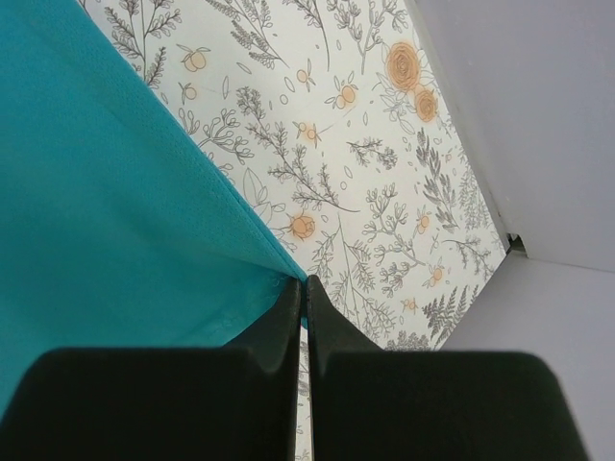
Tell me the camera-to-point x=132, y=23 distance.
Around 8.0 inches
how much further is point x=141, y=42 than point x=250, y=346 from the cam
Around 5.0 inches
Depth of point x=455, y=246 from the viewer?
Around 15.0 inches
